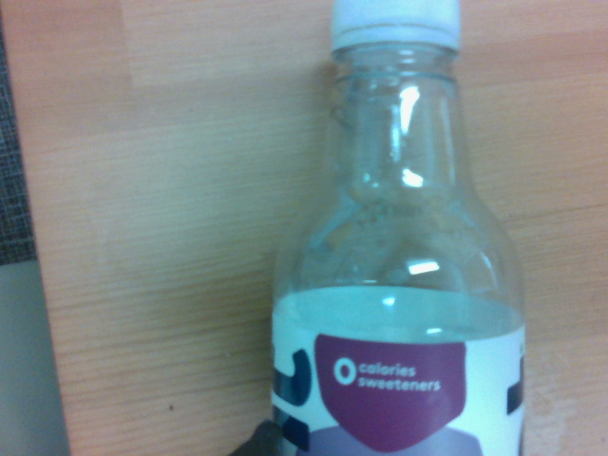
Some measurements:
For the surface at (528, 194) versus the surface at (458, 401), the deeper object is the surface at (528, 194).
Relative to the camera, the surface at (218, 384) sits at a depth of 168 millimetres.
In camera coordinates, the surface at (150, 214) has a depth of 166 millimetres.
